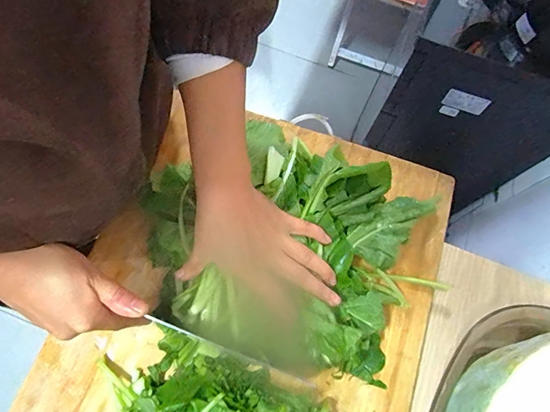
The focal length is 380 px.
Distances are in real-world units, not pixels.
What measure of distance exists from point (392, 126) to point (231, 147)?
52.8cm

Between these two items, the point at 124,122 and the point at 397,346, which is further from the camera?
the point at 397,346

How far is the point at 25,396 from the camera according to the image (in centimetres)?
36.6

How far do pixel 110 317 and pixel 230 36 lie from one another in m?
0.24

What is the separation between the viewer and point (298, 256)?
0.36 meters

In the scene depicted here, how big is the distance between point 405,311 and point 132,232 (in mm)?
309

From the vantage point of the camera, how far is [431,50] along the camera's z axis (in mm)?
564

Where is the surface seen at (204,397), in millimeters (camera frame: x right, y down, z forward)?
(-60, 165, 325)

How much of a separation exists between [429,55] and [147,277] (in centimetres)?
51.0

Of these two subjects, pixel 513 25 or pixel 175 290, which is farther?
pixel 513 25

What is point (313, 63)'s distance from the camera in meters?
1.39

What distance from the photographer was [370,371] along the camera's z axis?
1.238ft

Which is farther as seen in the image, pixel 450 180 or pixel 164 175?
pixel 450 180

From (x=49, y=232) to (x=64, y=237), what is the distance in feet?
0.09

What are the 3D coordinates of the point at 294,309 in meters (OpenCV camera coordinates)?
(0.018, 0.095, 0.345)

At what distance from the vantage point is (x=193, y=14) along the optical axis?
0.26 meters

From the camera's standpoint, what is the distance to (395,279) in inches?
16.00

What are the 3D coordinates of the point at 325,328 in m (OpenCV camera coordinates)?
(0.045, 0.110, 0.338)

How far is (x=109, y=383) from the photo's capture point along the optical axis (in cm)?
36.2

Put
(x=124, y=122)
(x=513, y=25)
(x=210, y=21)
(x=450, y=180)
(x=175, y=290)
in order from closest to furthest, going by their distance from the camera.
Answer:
(x=124, y=122), (x=210, y=21), (x=175, y=290), (x=450, y=180), (x=513, y=25)

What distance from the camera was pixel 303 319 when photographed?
0.34m

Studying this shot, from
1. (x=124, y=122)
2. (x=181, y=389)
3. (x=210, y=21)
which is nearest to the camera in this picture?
(x=124, y=122)

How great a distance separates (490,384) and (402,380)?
0.372ft
